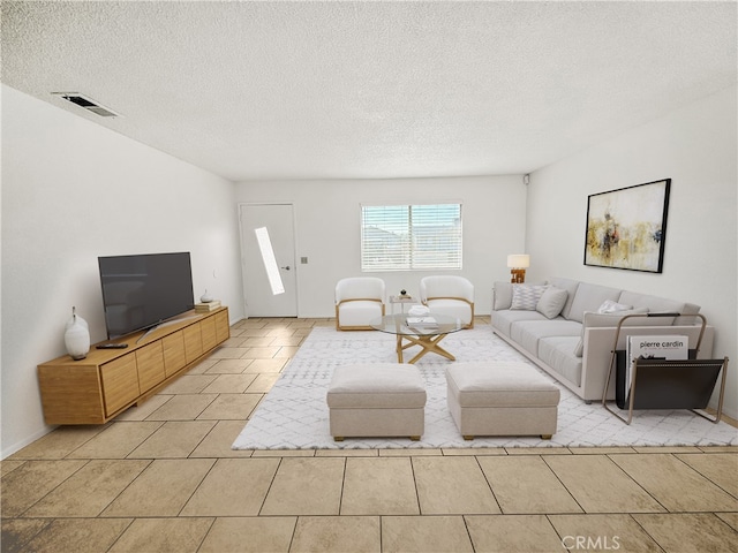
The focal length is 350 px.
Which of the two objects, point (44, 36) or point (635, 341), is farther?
point (635, 341)

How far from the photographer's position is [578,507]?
1917 mm

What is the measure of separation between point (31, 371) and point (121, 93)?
222 centimetres

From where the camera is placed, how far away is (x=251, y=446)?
253 cm

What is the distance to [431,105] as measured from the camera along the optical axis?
117 inches

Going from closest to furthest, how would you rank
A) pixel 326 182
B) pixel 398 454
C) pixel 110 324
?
pixel 398 454
pixel 110 324
pixel 326 182

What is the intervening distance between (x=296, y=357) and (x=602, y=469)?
10.9 feet

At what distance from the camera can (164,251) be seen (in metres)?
4.31

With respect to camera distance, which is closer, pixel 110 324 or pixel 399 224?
pixel 110 324

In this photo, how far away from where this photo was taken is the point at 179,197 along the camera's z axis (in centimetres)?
471

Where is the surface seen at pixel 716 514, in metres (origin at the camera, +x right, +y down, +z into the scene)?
(1.86, 1.28, 1.85)

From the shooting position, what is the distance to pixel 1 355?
7.95ft

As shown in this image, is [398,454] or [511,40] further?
[398,454]

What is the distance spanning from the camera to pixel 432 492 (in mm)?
2047

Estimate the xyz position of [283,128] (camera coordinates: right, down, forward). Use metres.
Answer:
(-0.88, -1.51, 3.53)

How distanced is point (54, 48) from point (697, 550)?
435cm

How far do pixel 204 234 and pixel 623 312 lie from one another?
5.45 meters

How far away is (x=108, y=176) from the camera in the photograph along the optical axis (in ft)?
11.3

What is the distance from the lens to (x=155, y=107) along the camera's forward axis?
2957mm

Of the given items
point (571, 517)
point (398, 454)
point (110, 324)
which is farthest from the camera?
point (110, 324)

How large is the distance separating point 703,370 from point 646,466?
94cm

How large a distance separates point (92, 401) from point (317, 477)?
1.90m

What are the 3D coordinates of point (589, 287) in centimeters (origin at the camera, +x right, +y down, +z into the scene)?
(270, 13, 423)
